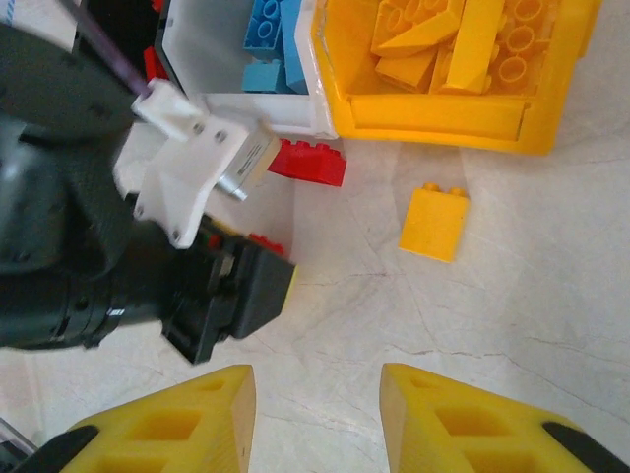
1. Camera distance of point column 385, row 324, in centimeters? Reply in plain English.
In camera coordinates, point column 385, row 324 has a depth of 25.1 centimeters.
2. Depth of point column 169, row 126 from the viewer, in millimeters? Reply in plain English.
Measured from the camera, point column 169, row 126 is 200 millimeters away.
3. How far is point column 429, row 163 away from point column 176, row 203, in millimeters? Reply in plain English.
The real-world distance between point column 429, row 163 and point column 176, row 203 is approximately 153 millimeters.
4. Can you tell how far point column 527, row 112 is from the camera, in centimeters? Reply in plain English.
The camera sees point column 527, row 112 at a depth of 17.6 centimeters.
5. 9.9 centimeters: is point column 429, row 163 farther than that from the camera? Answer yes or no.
yes
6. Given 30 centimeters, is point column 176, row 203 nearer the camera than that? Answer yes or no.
yes
